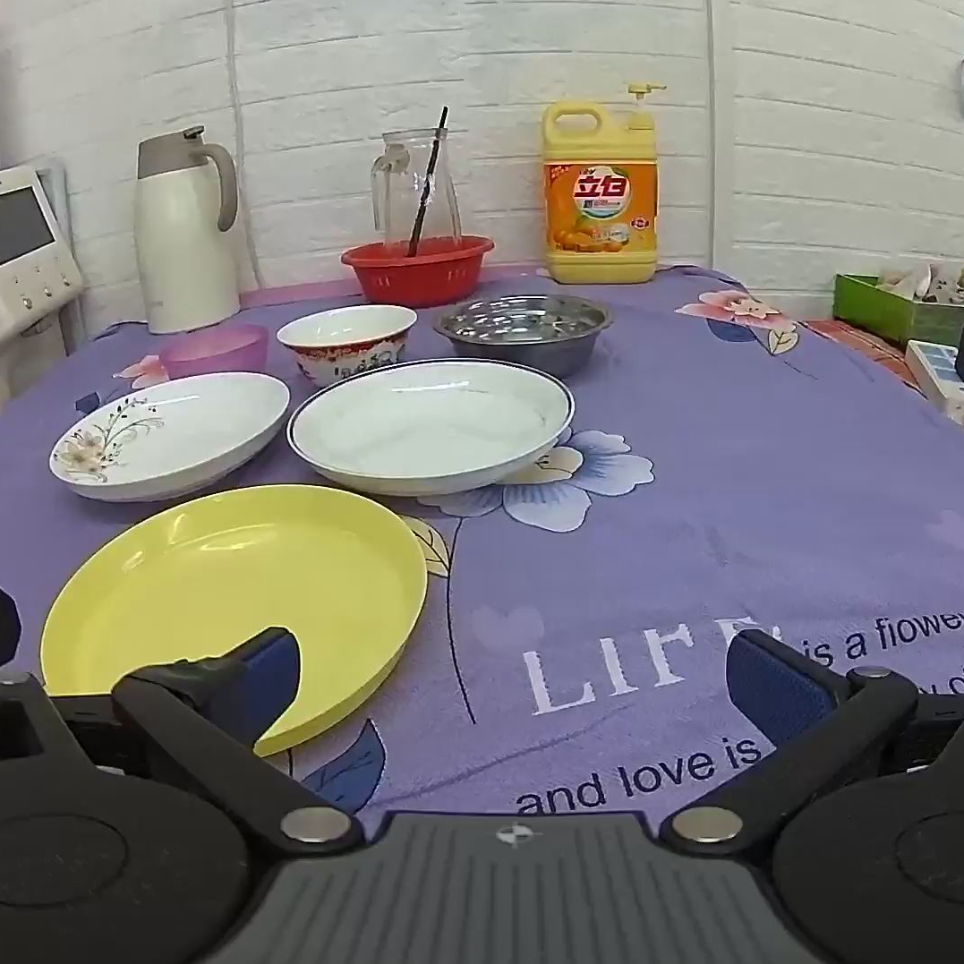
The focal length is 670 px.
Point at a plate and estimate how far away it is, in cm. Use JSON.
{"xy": [420, 428], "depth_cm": 43.5}
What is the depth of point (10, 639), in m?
0.120
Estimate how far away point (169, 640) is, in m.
0.264
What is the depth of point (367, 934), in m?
0.042
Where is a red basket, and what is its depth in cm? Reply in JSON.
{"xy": [445, 270], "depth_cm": 73.1}
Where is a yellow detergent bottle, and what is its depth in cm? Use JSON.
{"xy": [599, 169], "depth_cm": 76.0}
